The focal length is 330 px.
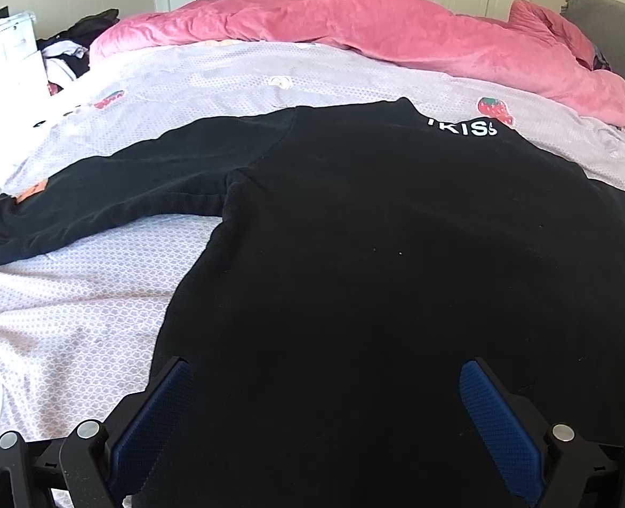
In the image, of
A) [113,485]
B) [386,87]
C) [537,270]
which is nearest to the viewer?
[113,485]

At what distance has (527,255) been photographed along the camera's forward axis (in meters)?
0.20

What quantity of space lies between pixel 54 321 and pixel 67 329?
0.01 m

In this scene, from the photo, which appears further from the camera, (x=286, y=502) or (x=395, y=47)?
(x=395, y=47)

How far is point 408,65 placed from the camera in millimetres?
498

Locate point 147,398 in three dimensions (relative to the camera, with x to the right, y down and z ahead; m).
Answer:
(-0.049, 0.042, 0.081)

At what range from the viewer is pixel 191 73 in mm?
445

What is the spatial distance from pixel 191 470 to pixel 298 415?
5.5 cm

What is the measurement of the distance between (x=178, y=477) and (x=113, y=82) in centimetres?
63.5

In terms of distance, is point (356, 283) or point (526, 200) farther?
point (526, 200)

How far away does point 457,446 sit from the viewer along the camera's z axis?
0.12m

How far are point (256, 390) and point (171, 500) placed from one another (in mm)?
66

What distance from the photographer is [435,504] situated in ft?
0.34

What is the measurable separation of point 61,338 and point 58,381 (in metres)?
0.03

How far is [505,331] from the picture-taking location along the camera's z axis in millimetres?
160

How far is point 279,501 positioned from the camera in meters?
0.10

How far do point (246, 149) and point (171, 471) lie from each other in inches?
9.84

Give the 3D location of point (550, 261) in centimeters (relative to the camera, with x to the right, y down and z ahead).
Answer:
(17.7, 0.3, 19.9)

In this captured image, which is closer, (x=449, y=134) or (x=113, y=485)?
(x=113, y=485)

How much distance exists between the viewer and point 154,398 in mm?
82

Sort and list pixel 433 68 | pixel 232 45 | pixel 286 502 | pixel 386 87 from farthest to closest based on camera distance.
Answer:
pixel 232 45 → pixel 433 68 → pixel 386 87 → pixel 286 502

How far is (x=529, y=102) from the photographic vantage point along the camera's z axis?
0.44 metres

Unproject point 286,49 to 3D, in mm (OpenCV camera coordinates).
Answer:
(-50, -369, 510)
